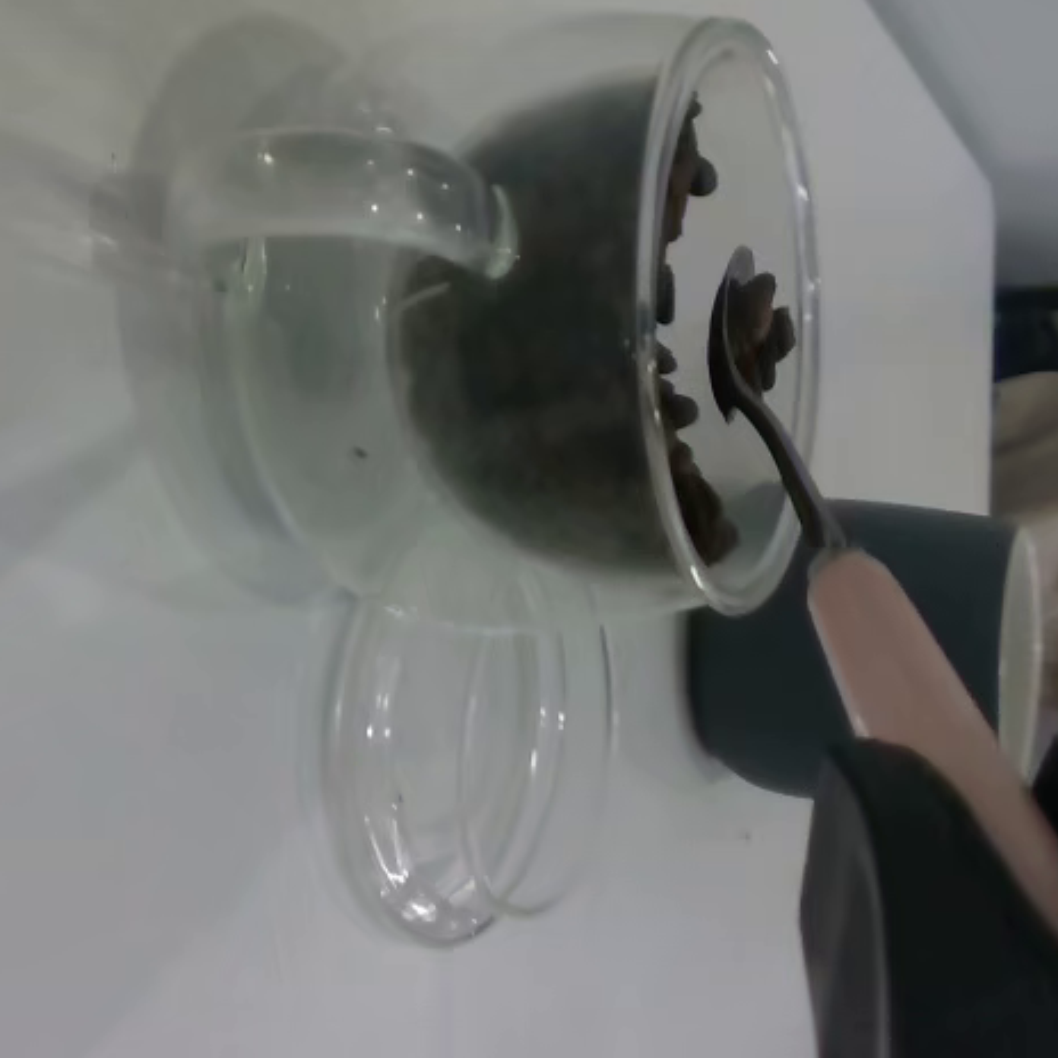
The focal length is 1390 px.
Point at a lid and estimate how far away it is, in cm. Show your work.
Pixel: (466, 760)
Endpoints: (446, 943), (478, 632)
Size in the image = sqrt((478 - 446)**2 + (943 - 632)**2) = 313 px
Real size ~ 6.8 cm
Depth = focal length * real size / size in the image = 1390 * 6.8 / 313 = 30.2 cm
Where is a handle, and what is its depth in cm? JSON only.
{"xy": [384, 190], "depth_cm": 17.6}
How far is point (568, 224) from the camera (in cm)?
18.8
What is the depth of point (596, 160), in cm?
18.9
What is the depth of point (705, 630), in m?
0.416
